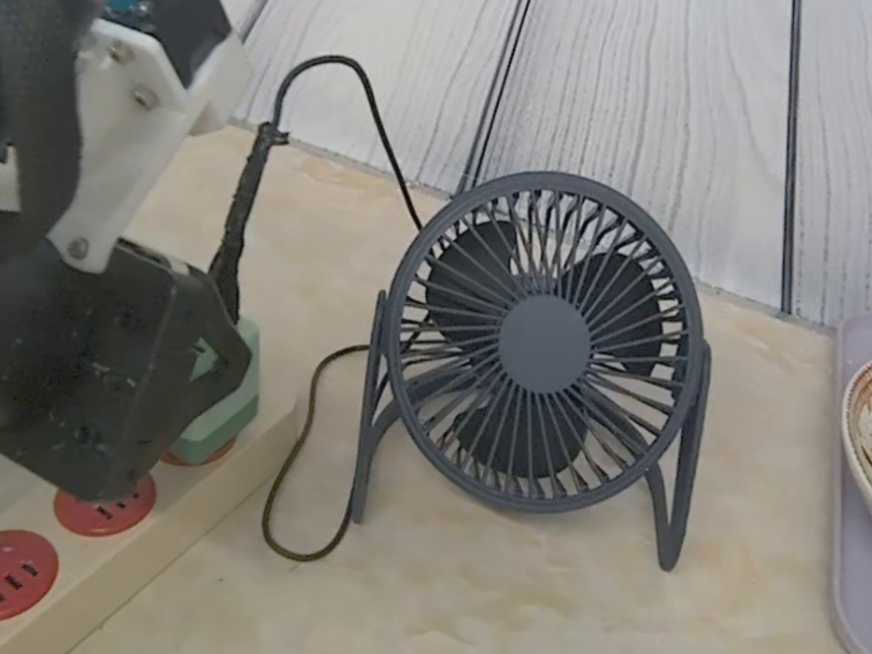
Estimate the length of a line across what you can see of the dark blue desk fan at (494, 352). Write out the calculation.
Actual span ≈ 13.3 cm
Edge pixels: (371, 333), (707, 386)
Span in the image = √((707 - 371)² + (386 - 333)²) = 340 px
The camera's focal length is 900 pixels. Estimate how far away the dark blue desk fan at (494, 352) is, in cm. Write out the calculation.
Depth = focal length · actual span / span in the image = 900 · 13.3 / 340 = 35.2 cm
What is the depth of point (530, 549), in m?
0.39
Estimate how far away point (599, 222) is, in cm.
36.5
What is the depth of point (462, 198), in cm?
37.0
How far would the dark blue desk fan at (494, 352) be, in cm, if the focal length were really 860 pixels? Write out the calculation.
Depth = focal length · actual span / span in the image = 860 · 13.3 / 340 = 33.6 cm
